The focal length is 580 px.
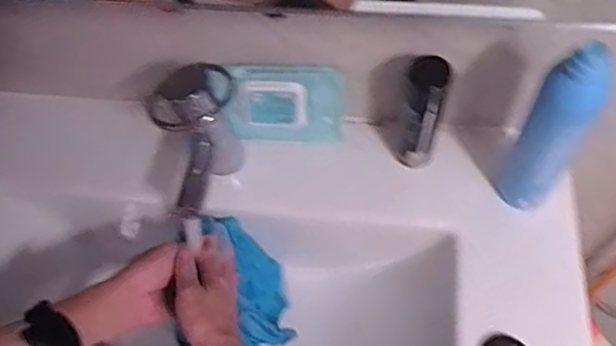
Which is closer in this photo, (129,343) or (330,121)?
(330,121)

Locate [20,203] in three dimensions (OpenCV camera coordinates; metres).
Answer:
(-0.337, 0.035, 0.677)

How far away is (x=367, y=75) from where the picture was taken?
0.649 m

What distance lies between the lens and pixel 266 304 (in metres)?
0.704

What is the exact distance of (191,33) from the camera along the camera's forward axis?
2.246 feet

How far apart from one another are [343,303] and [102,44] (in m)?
0.441

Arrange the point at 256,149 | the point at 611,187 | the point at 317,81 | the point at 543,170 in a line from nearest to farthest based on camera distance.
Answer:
the point at 543,170
the point at 317,81
the point at 256,149
the point at 611,187

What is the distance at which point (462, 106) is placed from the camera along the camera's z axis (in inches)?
26.16

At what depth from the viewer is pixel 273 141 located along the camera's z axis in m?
0.707

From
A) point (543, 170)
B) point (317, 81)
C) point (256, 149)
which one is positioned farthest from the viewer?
point (256, 149)

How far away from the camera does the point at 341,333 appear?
710 millimetres

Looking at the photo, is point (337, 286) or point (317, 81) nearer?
point (317, 81)

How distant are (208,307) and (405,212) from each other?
0.266 meters

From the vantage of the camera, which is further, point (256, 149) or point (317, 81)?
point (256, 149)

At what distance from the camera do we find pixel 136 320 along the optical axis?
0.542 m

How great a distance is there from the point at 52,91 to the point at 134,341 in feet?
1.153

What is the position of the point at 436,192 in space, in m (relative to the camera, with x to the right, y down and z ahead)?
(0.150, 0.023, 0.671)

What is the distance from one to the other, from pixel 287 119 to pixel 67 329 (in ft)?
1.072

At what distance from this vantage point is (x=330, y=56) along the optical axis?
66.4 centimetres

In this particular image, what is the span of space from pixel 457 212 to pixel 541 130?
0.155 metres

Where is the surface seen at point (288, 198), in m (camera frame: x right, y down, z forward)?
(-0.023, 0.031, 0.704)

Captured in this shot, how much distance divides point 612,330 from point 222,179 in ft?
3.867

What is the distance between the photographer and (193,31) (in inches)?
26.91
